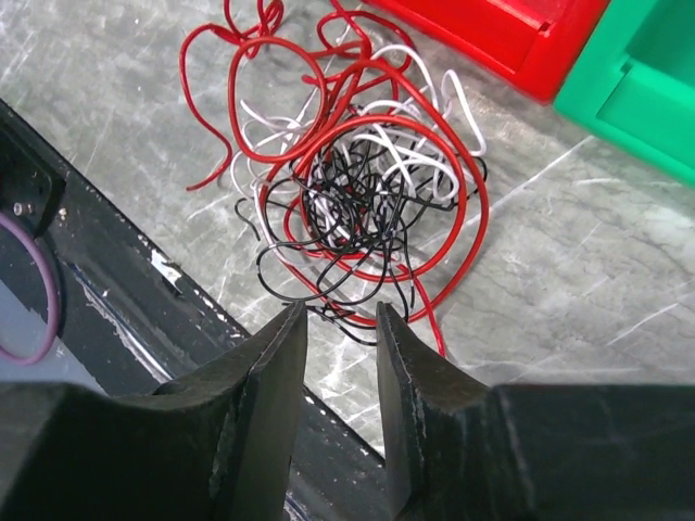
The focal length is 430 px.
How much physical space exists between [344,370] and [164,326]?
0.447 ft

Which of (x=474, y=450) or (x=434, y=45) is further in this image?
(x=434, y=45)

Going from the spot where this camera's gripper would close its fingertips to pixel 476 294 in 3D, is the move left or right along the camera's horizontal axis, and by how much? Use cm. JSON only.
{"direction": "right", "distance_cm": 6.3}

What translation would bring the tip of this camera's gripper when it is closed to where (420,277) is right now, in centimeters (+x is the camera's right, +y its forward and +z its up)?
(3.8, 6.7, 0.9)

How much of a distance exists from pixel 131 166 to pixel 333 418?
0.22 metres

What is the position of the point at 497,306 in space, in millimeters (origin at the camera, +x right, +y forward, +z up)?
(67, 201, -23)

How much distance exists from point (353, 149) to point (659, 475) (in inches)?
7.67

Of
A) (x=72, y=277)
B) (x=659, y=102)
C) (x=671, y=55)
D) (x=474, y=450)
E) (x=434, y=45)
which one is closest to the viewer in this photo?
(x=474, y=450)

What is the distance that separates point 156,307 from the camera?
0.29 meters

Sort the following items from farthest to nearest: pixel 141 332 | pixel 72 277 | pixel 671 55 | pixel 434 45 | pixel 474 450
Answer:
1. pixel 72 277
2. pixel 141 332
3. pixel 434 45
4. pixel 671 55
5. pixel 474 450

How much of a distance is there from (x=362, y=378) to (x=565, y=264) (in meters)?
0.12

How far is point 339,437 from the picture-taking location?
0.24m

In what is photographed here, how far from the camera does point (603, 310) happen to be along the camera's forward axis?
7.21 inches

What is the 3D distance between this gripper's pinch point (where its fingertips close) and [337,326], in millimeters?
90

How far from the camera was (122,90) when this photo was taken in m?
0.29

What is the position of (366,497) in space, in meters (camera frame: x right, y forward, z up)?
(0.006, 0.235, -0.132)

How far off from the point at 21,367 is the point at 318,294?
0.984 feet

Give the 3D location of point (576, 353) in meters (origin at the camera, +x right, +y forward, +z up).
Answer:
(0.098, 0.188, -0.042)

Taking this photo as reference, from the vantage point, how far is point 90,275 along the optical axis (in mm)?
317

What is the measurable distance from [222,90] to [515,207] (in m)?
0.18

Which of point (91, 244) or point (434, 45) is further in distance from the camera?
point (91, 244)

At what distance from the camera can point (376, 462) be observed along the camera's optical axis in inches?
9.13

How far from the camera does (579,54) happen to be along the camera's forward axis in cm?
14.0

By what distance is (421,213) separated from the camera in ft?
0.69

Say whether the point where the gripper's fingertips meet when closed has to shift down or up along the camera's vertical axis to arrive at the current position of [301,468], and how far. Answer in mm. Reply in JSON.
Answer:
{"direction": "down", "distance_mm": 105}

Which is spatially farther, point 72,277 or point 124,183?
point 72,277

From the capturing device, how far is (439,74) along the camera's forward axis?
0.674 feet
